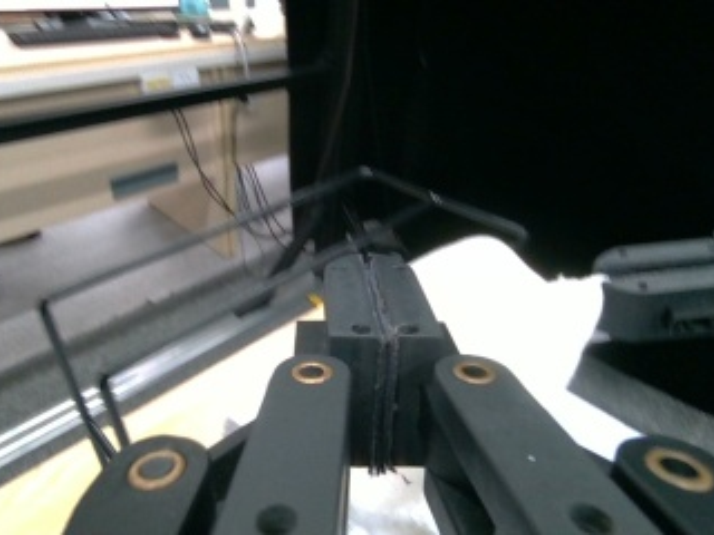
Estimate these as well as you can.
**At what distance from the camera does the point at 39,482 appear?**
15.6 in

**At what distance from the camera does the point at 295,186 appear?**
57.7 in

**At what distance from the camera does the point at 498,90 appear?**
48.2 in

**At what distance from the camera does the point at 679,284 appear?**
6.4 in

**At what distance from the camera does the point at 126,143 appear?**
51.4 in

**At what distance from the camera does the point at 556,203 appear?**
48.2 in

